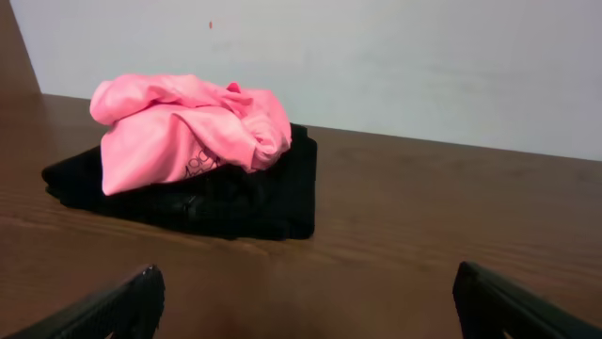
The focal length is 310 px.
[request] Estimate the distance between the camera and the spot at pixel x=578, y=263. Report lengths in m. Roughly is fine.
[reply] 0.36
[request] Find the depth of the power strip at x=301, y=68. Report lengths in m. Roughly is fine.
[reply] Not in this picture.
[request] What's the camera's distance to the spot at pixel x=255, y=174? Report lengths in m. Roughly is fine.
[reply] 0.35
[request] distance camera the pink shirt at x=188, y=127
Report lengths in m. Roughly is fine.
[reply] 0.28
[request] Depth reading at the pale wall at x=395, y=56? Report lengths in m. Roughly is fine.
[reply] 0.55
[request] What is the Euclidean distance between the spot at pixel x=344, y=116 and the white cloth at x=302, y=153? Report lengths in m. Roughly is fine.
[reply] Can't see any white cloth.
